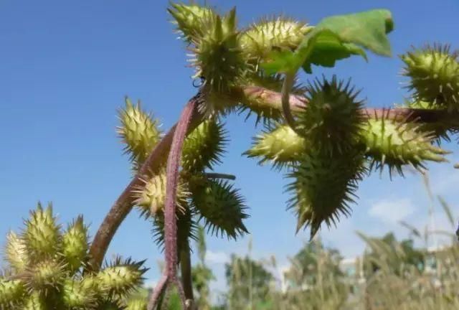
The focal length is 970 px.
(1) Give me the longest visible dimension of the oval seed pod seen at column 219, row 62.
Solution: 0.8 inches
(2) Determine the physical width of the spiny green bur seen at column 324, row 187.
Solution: 0.6 inches
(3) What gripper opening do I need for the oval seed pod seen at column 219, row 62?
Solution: 0.5 inches
